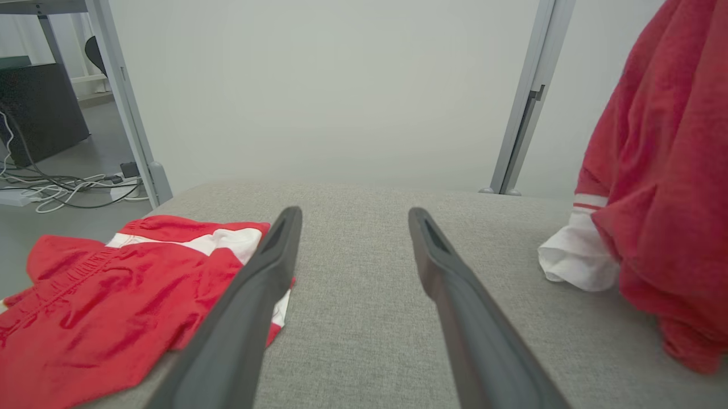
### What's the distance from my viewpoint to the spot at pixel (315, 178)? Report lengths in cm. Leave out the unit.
78.4

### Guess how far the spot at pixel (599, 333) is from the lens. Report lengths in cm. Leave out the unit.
21.4

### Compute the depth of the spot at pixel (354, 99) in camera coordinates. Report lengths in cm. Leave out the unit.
66.7

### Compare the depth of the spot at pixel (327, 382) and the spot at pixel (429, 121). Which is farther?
spot at pixel (429, 121)

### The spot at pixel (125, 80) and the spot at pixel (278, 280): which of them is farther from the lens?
spot at pixel (125, 80)

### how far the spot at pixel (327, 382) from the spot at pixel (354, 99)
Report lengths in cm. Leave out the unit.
60.0

